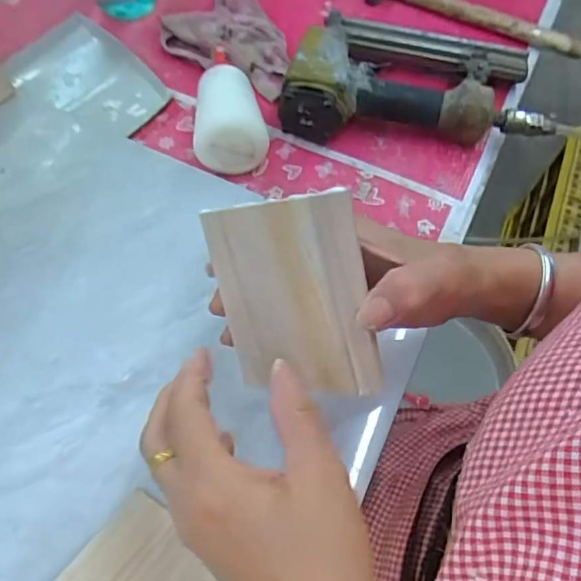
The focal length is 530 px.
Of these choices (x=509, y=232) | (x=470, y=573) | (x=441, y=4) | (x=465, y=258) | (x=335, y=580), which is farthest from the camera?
(x=509, y=232)

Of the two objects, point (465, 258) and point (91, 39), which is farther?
point (91, 39)

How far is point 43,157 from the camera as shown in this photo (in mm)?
468

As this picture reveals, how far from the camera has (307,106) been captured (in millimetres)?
472

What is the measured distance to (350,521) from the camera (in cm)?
21.7

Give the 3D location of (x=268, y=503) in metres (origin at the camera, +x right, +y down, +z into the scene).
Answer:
(-0.009, 0.088, 0.216)

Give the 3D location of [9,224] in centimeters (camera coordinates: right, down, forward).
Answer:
(-23.2, -5.4, 43.7)

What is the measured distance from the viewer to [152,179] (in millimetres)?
464

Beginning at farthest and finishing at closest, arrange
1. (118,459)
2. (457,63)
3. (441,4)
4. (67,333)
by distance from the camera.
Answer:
(441,4), (457,63), (67,333), (118,459)

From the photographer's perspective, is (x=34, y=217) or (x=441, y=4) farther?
(x=441, y=4)

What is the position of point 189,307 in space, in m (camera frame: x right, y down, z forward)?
(-0.078, 0.013, 0.408)

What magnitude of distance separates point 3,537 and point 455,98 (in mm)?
493

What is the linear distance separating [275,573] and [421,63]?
1.634ft

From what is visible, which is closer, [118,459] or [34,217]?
[118,459]

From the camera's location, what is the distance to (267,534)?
0.696 ft

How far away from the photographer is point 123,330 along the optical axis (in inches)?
15.67

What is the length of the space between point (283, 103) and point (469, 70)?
200mm

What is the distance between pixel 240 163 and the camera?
47.1 centimetres

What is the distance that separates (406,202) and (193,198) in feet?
0.628

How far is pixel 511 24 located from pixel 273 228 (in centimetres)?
47.5

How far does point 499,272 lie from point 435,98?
0.247 m

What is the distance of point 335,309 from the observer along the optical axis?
275mm

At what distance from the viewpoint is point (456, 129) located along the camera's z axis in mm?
492
